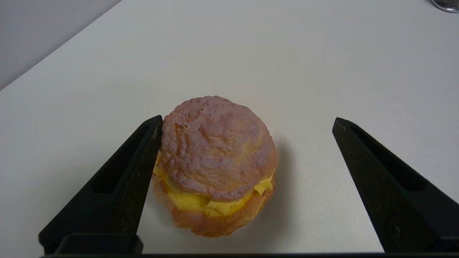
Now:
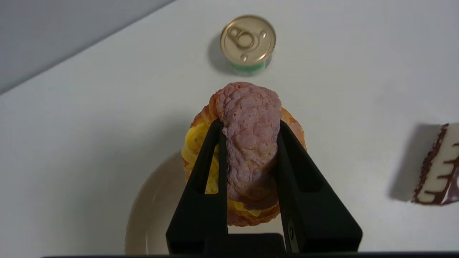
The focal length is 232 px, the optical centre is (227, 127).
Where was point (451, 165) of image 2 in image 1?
out of view
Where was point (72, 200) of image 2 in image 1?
out of view
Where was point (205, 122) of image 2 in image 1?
moved
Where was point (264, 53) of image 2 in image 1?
out of view
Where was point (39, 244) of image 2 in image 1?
out of view
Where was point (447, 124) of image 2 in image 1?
out of view
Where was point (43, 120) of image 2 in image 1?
out of view
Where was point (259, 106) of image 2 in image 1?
moved
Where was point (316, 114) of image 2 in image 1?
out of view
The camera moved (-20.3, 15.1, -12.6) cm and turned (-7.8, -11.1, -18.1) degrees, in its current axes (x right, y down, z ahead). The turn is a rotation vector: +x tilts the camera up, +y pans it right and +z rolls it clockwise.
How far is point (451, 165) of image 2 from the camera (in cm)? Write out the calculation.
Same point in image 1: out of view, so can't triangulate
Depth ≈ 22.5 cm
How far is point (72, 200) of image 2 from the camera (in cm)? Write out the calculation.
Same point in image 1: out of view, so can't triangulate
Depth ≈ 30.3 cm
